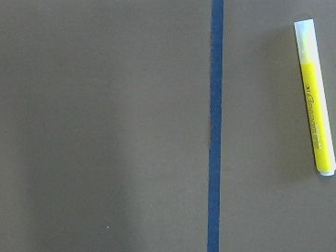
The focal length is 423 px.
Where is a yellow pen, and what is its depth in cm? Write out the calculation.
Pixel: (316, 97)
Edges: (302, 20), (327, 176)
Size in pixels = sqrt((327 - 302)**2 + (176 - 20)**2) = 158 px
True size ~ 13.4 cm
Depth = focal length * true size / size in pixels = 423 * 13.4 / 158 = 35.9 cm
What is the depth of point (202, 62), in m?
0.36
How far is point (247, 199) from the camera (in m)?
0.37
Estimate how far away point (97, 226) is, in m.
0.38
